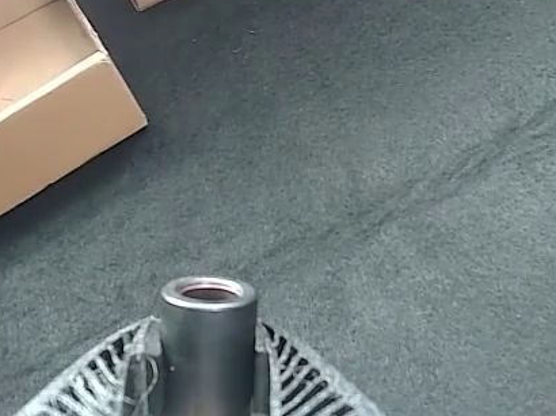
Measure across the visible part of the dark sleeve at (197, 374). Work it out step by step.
Real size ≈ 1.9 cm
Endpoints: (160, 371), (255, 381)
Size in pixels = √((255 - 160)² + (381 - 371)²) = 96 px
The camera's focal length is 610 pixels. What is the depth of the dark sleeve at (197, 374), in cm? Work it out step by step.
Depth = focal length × real size / size in pixels = 610 × 1.9 / 96 = 12.1 cm
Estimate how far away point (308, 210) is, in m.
0.236
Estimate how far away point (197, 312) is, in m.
0.118
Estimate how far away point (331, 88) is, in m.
0.267
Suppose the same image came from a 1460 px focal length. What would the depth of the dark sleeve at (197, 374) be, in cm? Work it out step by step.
Depth = focal length × real size / size in pixels = 1460 × 1.9 / 96 = 28.9 cm
